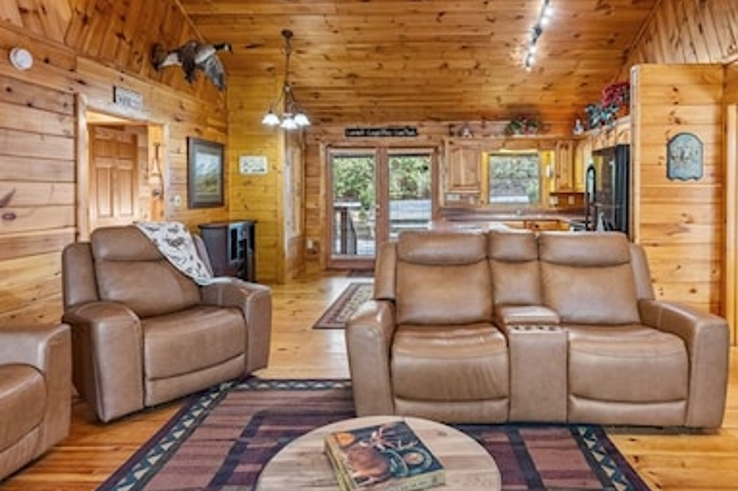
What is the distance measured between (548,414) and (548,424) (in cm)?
10

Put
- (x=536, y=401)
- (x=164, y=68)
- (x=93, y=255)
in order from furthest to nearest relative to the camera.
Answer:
(x=164, y=68)
(x=93, y=255)
(x=536, y=401)

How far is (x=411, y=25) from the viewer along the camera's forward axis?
218 inches

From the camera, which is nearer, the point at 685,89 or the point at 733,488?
the point at 733,488

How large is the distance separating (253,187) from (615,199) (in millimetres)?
4415

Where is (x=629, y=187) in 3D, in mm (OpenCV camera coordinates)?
(2216, -492, 4415)

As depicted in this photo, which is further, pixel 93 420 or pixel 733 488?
pixel 93 420

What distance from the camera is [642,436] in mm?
2673

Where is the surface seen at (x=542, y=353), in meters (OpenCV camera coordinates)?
(0.87, 0.53, 2.67)

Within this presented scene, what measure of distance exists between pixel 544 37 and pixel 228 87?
3902 millimetres

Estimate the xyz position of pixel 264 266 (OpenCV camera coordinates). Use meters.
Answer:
(-1.30, 0.25, 7.14)

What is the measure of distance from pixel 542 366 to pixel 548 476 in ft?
1.72

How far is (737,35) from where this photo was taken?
383 cm

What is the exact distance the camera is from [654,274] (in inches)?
168

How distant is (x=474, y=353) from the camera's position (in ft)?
8.87

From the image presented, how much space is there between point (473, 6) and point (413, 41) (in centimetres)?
86

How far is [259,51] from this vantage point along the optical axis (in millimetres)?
6213

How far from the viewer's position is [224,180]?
23.0 ft

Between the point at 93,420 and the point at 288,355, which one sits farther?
the point at 288,355

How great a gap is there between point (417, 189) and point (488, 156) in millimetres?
1220

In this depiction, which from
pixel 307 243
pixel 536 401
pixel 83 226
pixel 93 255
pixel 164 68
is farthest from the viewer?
pixel 307 243

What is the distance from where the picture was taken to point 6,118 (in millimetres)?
3573

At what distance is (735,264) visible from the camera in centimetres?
405
